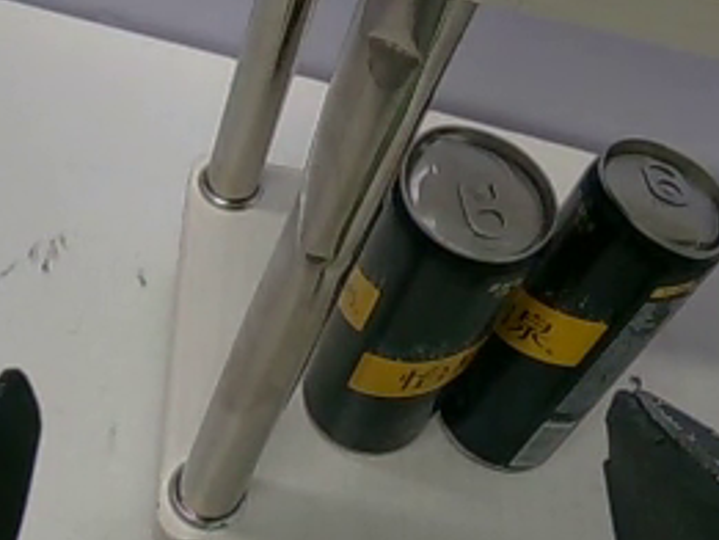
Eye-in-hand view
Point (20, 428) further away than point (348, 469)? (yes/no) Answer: No
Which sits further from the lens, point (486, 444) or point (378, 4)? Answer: point (486, 444)
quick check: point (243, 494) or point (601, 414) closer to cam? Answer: point (243, 494)
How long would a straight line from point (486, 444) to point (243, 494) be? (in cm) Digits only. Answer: 10.4
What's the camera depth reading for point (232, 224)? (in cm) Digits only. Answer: 50.1
